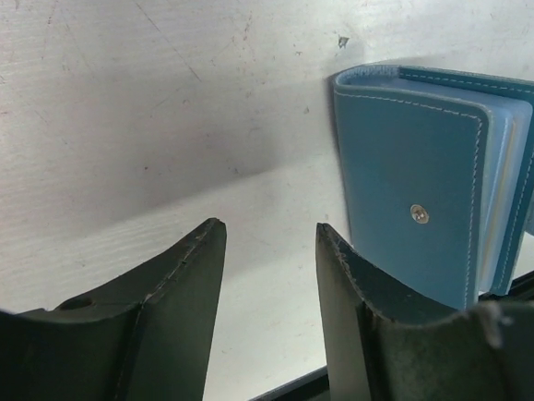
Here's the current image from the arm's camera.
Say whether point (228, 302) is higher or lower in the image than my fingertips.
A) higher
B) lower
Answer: B
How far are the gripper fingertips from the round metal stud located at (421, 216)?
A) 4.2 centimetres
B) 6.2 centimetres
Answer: B
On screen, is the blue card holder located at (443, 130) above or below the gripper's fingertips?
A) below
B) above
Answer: B
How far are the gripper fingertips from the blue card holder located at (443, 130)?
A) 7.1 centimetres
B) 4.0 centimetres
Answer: A
